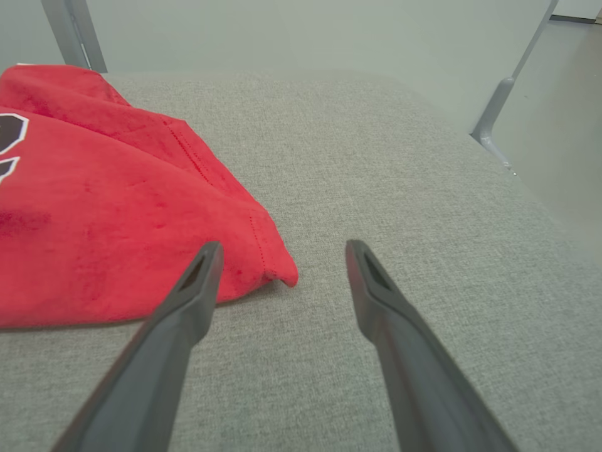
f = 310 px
Q: Where in the image do you see the jersey, and how far from the camera (in centimetres)?
A: [28, 220], 14 cm
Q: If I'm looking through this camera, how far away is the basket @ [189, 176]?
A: Not in the image.
Q: At what distance from the camera does pixel [230, 402] appear?
A: 13 cm.
Q: depth of pixel [295, 387]
A: 14 cm.
